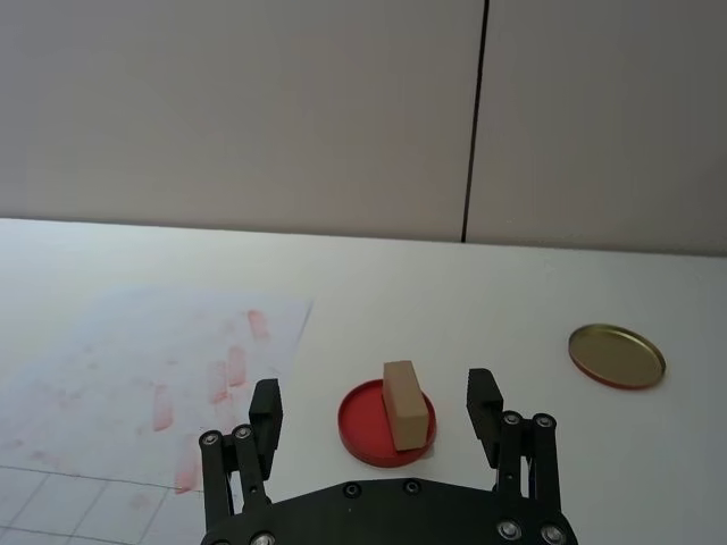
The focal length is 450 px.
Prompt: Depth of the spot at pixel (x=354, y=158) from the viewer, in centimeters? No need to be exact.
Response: Approximately 46 centimeters

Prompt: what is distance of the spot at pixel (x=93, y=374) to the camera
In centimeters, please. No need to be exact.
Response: Approximately 34 centimeters

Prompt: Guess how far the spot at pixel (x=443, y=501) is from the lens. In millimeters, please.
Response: Approximately 113 millimeters

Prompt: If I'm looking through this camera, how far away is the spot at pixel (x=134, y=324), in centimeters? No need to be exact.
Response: Approximately 39 centimeters

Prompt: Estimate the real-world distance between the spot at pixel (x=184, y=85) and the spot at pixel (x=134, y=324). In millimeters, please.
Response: Approximately 238 millimeters

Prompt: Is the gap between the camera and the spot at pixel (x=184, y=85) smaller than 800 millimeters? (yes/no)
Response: Yes

